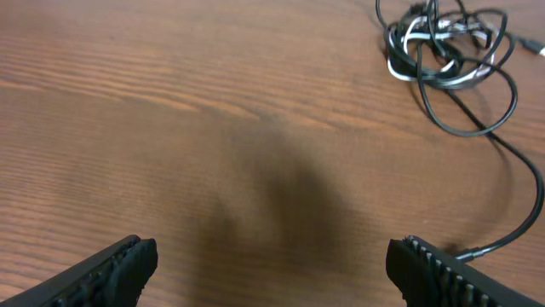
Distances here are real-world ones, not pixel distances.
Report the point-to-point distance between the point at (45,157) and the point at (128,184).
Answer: 8.0 centimeters
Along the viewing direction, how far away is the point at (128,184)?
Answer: 22.4 centimeters
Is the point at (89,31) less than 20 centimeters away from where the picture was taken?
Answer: no
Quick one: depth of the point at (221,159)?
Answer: 24.1 centimeters
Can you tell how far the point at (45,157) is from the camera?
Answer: 23.3 centimeters
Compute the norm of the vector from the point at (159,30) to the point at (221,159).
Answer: 20.4 centimeters
